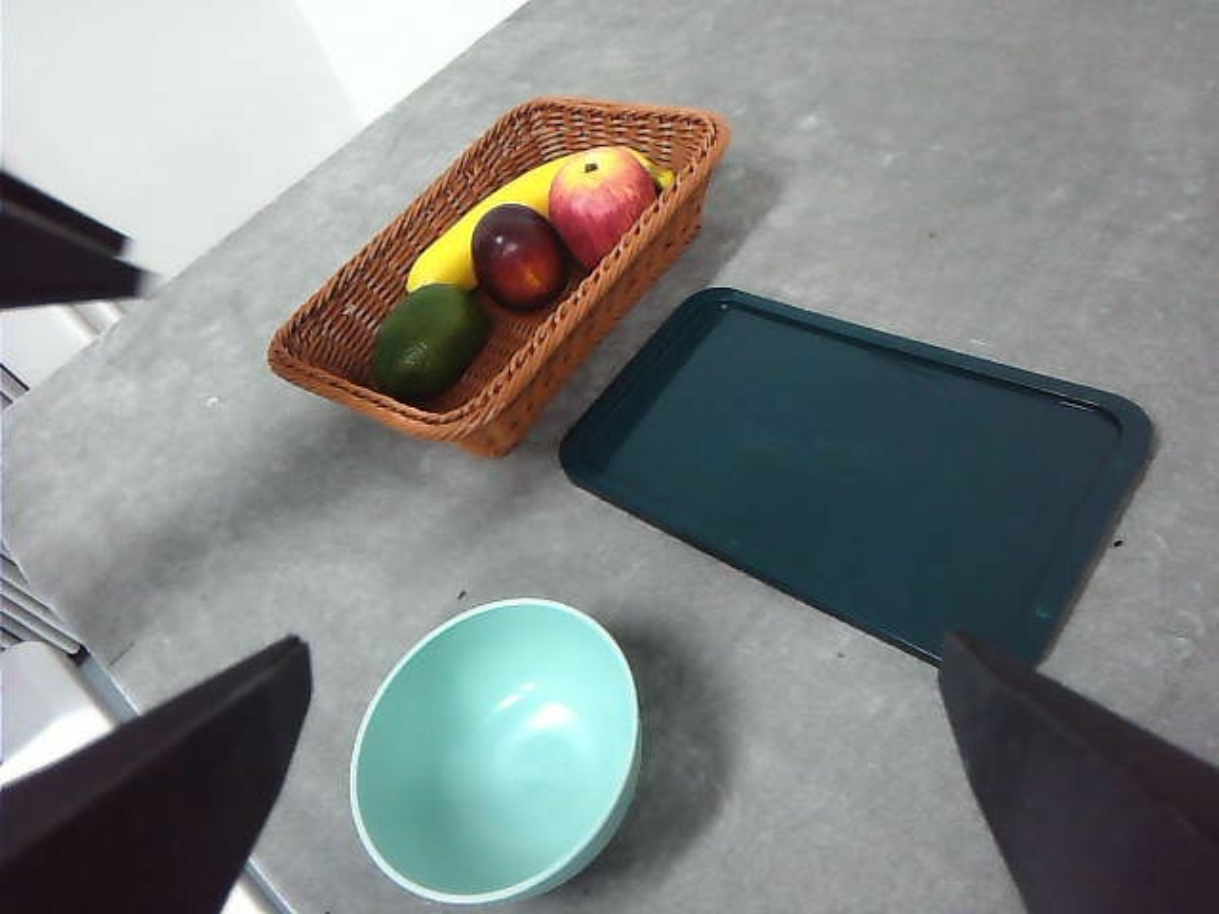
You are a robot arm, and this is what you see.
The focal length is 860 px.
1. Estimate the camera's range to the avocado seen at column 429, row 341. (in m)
The depth is 0.526 m.
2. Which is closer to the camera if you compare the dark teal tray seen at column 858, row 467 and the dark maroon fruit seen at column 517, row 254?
The dark teal tray sits closer.
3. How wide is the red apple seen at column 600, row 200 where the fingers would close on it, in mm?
roughly 69 mm
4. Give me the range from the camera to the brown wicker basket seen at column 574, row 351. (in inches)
Maybe 20.1 in.
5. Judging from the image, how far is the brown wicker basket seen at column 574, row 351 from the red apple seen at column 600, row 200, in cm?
9.6 cm or so.
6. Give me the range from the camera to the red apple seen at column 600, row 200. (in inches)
I'd say 20.6 in.
